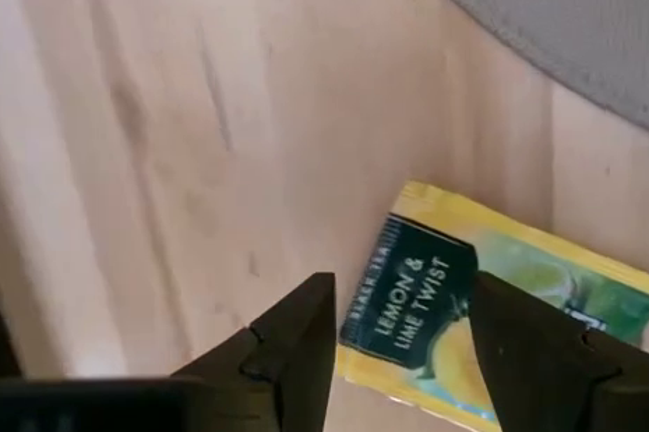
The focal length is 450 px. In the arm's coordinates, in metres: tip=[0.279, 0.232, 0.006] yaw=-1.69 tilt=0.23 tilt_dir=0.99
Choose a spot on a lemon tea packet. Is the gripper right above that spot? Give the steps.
Lemon tea packet: at (448, 238)
Going straight down, the gripper lands at: (412, 271)
Offset right in the image ~ 0.010 m
Offset up in the image ~ 0.010 m
Image right, in the arm's axes = (cos(yaw), sin(yaw)) = (cos(-1.69), sin(-1.69)) = (-0.119, -0.993)
Image up, in the arm's axes = (-sin(yaw), cos(yaw)) = (0.993, -0.119)
Move = offset right * image right + offset up * image up = 0.010 * (-0.119, -0.993) + 0.010 * (0.993, -0.119) = (0.009, -0.011) m
Goal = tip + move = (0.279, 0.232) + (0.009, -0.011) = (0.288, 0.221) m
Distance to move = sqrt(0.009**2 + (-0.011)**2) = 0.014 m
Lined up (within 0.02 m)? 0.014 < 0.02, so yes
